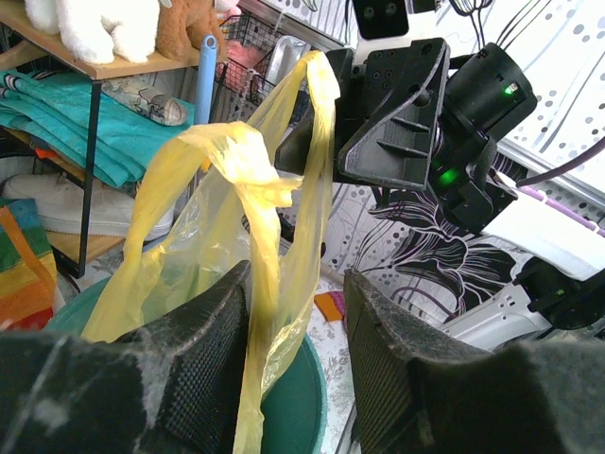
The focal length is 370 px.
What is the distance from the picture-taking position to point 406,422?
0.07 meters

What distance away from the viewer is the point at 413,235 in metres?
0.88

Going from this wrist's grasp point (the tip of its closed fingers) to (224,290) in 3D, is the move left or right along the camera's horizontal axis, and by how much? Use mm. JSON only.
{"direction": "left", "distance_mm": 22}

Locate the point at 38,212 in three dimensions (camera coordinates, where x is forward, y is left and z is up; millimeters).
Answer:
(624, 452, 35)

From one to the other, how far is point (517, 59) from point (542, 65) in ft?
0.14

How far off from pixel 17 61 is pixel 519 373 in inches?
29.38

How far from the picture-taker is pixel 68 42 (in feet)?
1.40

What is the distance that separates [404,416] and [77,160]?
0.57 m

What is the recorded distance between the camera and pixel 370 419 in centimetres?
8.9

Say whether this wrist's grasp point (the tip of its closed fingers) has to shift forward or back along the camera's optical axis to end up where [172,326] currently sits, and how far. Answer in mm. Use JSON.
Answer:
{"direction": "back", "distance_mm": 65}

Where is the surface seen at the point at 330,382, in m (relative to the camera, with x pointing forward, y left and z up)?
(0.695, -0.054, -0.283)

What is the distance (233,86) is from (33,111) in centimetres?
34.1

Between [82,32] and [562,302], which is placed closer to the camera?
[82,32]

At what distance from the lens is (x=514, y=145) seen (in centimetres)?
70.5

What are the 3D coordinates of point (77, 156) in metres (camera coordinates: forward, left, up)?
(0.513, 0.315, 0.107)

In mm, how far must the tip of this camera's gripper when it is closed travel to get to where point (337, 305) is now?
723

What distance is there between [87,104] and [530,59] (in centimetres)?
73.7

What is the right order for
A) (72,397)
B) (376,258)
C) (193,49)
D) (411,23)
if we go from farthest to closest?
(376,258), (193,49), (411,23), (72,397)

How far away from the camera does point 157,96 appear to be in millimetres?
607

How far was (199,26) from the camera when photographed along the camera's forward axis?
0.59 metres

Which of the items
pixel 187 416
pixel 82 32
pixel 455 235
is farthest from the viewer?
pixel 455 235

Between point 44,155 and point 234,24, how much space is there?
0.48 metres

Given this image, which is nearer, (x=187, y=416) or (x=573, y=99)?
(x=187, y=416)

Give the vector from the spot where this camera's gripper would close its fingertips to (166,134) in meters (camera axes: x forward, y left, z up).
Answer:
(0.440, 0.216, 0.173)

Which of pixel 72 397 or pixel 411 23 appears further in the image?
pixel 411 23

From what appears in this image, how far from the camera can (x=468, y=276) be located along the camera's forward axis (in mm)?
863

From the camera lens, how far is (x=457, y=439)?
48 millimetres
